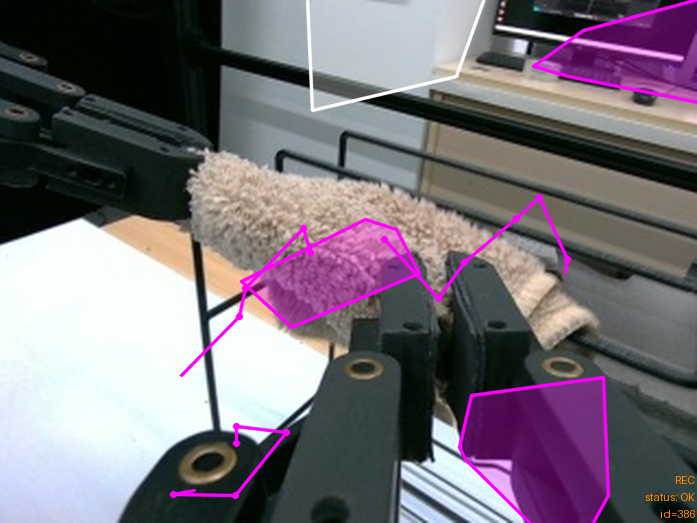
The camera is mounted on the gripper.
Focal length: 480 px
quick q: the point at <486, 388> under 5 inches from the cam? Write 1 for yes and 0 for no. 1
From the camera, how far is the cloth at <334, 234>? 4.4 inches.
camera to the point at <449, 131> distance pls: 55.8 inches.
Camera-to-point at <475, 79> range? 49.9 inches.
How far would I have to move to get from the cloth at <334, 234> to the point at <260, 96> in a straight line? 69.6 inches.
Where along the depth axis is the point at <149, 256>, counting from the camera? 24.8 inches.
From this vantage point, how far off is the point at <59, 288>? 22.2 inches.
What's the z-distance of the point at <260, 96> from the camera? 68.8 inches.
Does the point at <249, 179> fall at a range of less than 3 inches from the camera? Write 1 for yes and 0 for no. 0
